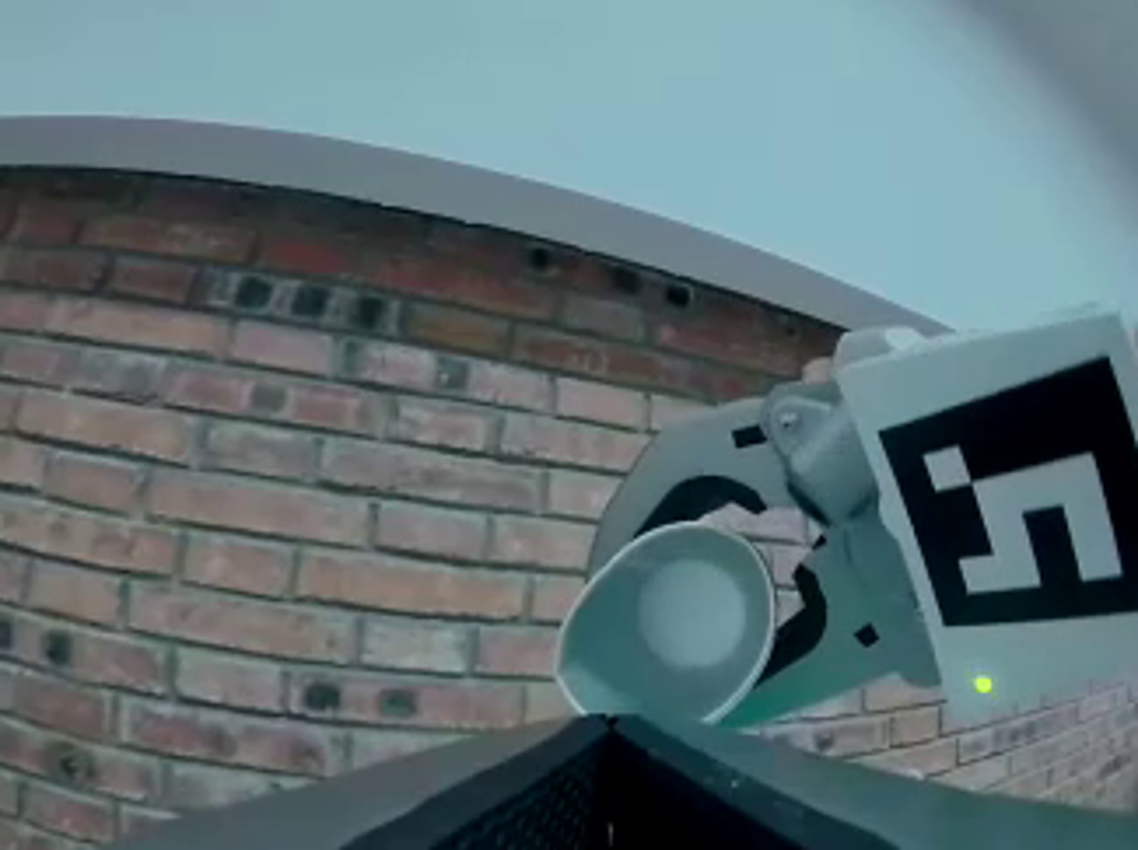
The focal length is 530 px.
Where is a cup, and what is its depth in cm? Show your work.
Pixel: (670, 627)
Edges: (565, 620), (772, 620)
Apparent span = 772 - 565 = 207 px
True span ≈ 7.0 cm
Distance = focal length × true span / apparent span = 530 × 7.0 / 207 = 17.9 cm
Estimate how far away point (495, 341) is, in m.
0.592
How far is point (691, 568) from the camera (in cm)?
17.8
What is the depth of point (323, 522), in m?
0.494
